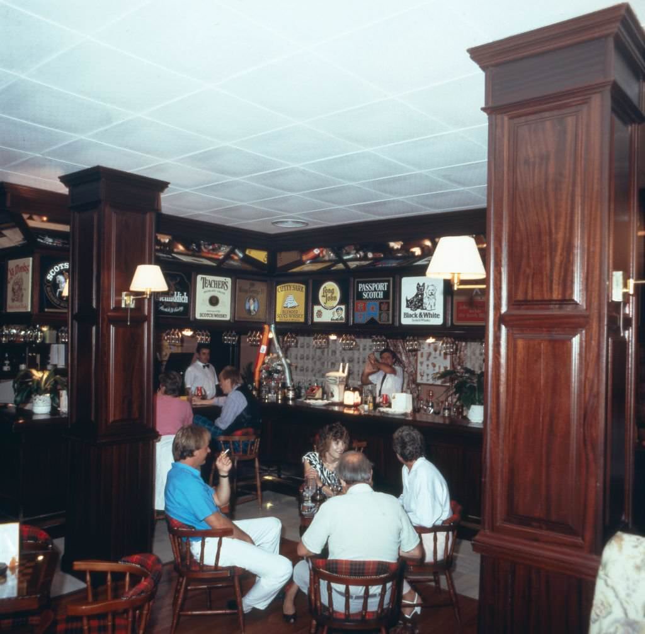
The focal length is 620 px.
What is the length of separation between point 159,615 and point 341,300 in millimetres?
4705

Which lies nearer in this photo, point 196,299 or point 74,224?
point 74,224

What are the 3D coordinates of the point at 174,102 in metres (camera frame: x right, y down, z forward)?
(-0.81, -1.18, 3.38)

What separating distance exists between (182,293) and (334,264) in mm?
1958

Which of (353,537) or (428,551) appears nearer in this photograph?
(353,537)

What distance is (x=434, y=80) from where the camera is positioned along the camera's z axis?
3.04m

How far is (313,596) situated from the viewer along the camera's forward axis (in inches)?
123

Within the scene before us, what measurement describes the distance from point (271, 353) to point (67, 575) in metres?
4.81

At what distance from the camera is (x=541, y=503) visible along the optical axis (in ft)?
8.07

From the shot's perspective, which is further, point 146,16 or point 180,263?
point 180,263

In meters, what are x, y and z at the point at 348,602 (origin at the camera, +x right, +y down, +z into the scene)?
(0.12, 1.39, 3.00)

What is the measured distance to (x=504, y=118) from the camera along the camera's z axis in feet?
8.55

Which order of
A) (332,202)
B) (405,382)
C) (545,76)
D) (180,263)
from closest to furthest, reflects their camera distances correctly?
(545,76)
(332,202)
(180,263)
(405,382)

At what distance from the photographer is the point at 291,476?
7363 millimetres

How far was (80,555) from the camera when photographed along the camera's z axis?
4.83 metres

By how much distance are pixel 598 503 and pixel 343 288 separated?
5817 mm

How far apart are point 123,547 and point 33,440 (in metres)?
1.46

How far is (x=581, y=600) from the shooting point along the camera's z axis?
2346 millimetres

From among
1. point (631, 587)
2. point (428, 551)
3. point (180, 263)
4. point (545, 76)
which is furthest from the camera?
point (180, 263)

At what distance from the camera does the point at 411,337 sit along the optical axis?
26.0ft

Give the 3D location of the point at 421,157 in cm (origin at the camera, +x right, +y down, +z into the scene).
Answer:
(70, -112, 434)

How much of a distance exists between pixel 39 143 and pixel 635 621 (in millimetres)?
4271

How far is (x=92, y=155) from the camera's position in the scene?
4.50 metres
